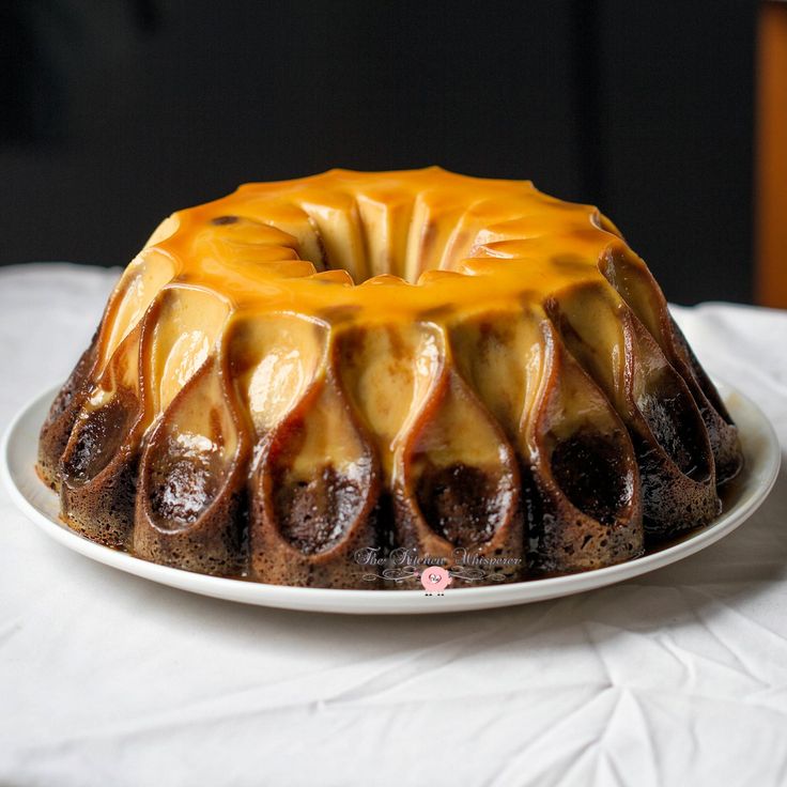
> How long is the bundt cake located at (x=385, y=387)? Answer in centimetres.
24.0cm.
